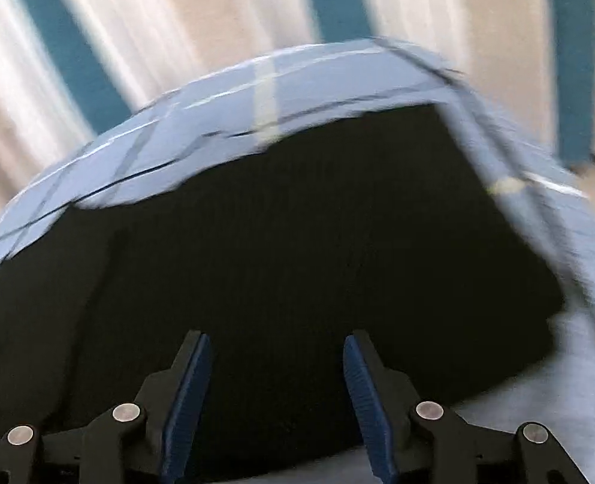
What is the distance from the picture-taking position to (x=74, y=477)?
57mm

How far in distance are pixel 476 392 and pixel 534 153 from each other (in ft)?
0.502

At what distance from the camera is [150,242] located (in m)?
0.219

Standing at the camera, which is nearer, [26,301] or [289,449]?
[289,449]

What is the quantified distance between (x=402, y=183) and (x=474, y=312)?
8.1 cm

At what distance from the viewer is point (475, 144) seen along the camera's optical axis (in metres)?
0.198

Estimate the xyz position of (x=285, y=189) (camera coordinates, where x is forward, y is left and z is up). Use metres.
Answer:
(0.209, 0.007, 0.030)

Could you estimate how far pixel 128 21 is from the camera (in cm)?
50.3

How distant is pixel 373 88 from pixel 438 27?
379 mm

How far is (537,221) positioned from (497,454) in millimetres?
123

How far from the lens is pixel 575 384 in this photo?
96 mm

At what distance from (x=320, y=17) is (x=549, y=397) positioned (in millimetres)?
575

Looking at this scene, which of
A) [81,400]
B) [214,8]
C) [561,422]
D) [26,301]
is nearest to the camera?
[561,422]

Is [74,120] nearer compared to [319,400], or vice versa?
[319,400]

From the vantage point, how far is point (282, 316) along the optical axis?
0.154 metres

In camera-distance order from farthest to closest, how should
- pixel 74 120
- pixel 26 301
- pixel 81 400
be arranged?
pixel 74 120
pixel 26 301
pixel 81 400

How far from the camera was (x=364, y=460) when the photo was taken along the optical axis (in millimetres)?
109

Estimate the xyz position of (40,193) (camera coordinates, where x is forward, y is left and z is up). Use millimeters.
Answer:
(451, 380, 75)

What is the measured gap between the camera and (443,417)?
7.3 cm

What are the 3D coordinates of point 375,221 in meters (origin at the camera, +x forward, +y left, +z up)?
(0.173, -0.037, 0.010)

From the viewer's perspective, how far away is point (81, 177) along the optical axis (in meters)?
0.402

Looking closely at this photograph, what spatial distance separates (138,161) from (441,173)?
11.71 inches

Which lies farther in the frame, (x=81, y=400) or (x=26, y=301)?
(x=26, y=301)
